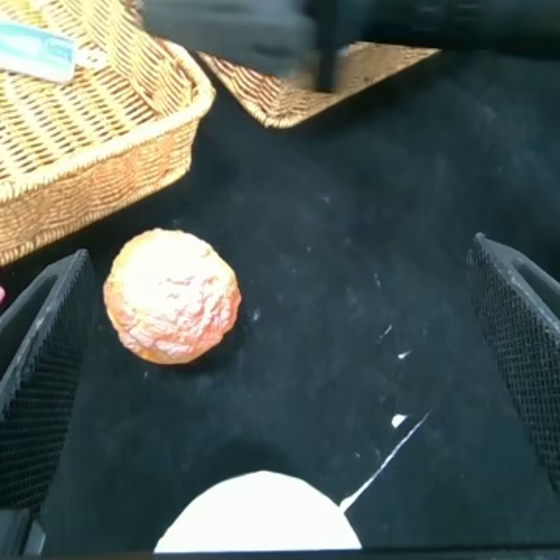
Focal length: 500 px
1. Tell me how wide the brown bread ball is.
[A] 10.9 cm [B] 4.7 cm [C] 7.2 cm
C
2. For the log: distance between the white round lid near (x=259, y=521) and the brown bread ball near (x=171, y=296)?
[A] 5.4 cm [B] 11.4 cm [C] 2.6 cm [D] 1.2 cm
B
